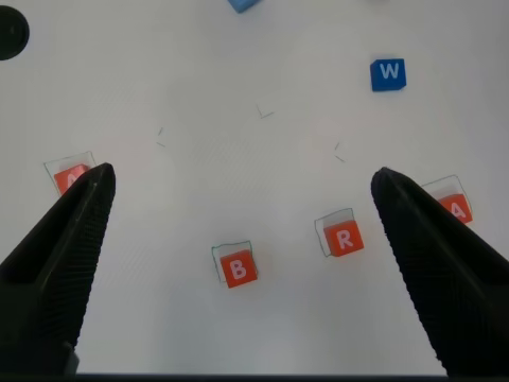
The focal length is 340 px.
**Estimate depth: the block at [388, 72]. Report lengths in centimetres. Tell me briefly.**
The depth is 34.8 centimetres.

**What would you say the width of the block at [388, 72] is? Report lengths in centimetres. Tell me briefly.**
The block at [388, 72]: about 3.4 centimetres.

